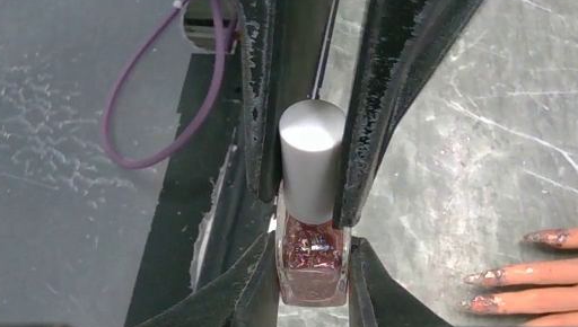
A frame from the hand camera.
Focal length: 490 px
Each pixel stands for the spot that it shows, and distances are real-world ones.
The spot at (44, 259) and the spot at (115, 114) sit about 15.0 centimeters from each other.
The Euclidean distance from the spot at (351, 258) to the spot at (379, 318) measures 4.1 centimeters.
From the viewpoint of this photo, the spot at (351, 258) is 12.4 centimeters away.
Looking through the camera, the spot at (88, 143) is about 49.4 centimeters away.
The range from the camera to the spot at (379, 318) is 8.3 centimeters.
